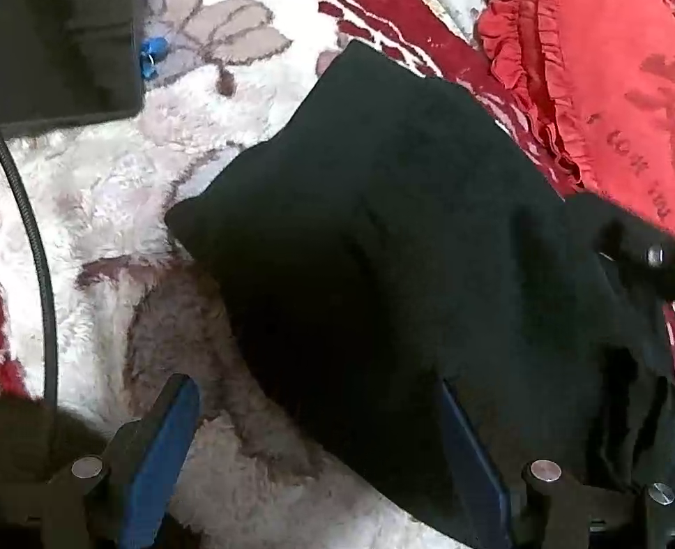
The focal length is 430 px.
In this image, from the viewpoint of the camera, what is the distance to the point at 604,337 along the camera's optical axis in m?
0.205

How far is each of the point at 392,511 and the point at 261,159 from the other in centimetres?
13.9

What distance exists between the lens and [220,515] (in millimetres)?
132

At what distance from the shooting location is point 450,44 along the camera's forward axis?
1.114 feet

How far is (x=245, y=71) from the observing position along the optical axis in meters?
0.192

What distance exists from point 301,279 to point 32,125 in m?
0.127

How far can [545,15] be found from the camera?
0.309 meters

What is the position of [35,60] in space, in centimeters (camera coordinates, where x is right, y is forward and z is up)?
(-12.3, 12.8, 9.0)

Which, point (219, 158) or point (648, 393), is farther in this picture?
point (648, 393)

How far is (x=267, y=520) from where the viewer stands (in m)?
0.135

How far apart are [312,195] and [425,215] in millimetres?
43

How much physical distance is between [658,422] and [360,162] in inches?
9.34

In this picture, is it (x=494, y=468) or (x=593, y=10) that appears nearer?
(x=494, y=468)

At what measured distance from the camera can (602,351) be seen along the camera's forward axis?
203mm

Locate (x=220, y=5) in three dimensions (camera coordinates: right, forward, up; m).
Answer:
(-0.069, 0.218, 0.165)

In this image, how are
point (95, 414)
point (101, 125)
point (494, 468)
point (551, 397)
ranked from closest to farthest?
1. point (494, 468)
2. point (95, 414)
3. point (101, 125)
4. point (551, 397)

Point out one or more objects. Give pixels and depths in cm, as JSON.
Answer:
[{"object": "plush floral blanket", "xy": [97, 189], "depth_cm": 14.2}]

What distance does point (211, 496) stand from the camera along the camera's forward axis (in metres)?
0.131
